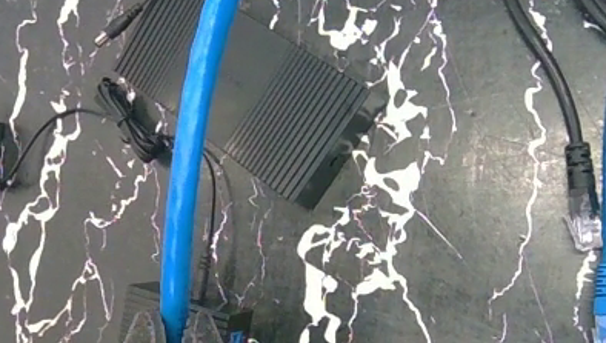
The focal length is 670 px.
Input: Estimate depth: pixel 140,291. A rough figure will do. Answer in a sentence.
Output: From the viewpoint of this photo, pixel 140,291 is 0.36 m away.
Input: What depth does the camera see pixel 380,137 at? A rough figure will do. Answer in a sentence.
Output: Pixel 380,137 has a depth from the camera of 0.35 m.
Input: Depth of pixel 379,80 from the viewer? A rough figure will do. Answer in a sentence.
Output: The scene depth at pixel 379,80 is 0.36 m.
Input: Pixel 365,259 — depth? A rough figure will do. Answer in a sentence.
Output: The z-distance from the camera to pixel 365,259 is 0.35 m.
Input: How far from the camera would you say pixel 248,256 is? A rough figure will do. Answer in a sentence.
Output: The range from the camera to pixel 248,256 is 0.37 m.
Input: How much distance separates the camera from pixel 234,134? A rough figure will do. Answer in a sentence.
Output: From the lens, pixel 234,134 is about 0.35 m away.
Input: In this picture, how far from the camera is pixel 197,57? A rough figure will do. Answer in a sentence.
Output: Measured from the camera, pixel 197,57 is 0.13 m away.
